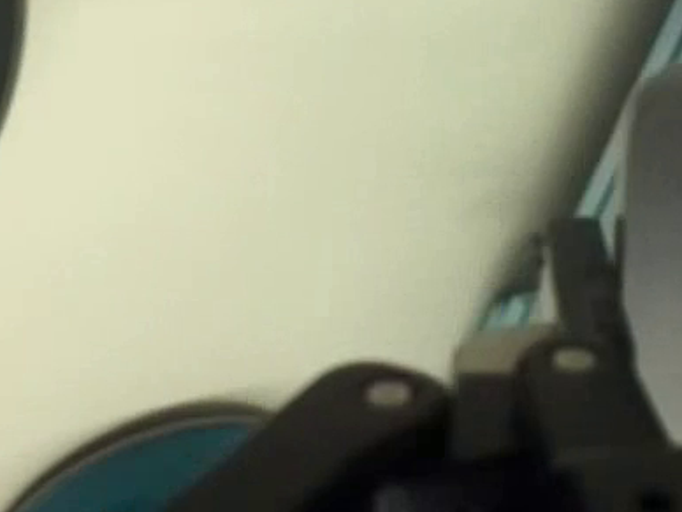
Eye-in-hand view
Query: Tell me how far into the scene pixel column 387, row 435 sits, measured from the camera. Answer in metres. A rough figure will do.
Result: Approximately 0.12 m
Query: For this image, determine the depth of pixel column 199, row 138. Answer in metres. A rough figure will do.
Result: Approximately 0.39 m
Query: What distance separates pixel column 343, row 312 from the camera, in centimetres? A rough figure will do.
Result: Approximately 50 cm
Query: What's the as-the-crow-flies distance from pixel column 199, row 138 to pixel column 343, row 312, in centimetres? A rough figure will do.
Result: Approximately 13 cm
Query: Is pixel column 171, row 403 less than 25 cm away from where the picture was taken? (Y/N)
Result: N
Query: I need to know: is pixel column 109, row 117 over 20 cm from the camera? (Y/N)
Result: Y
